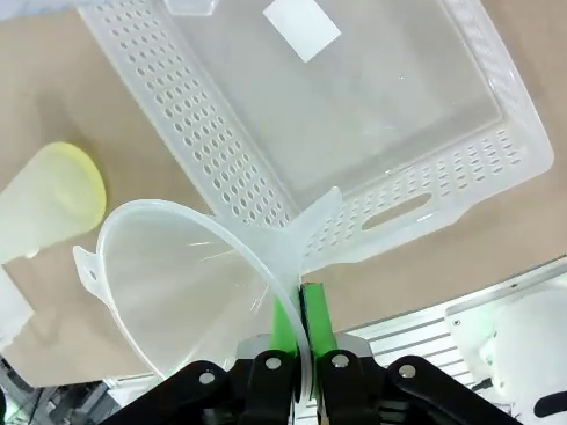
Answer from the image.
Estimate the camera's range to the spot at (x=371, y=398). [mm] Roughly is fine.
99 mm
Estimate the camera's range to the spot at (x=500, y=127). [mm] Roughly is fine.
272 mm
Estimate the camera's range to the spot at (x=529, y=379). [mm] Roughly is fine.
382 mm
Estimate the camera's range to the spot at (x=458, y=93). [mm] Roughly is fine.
274 mm
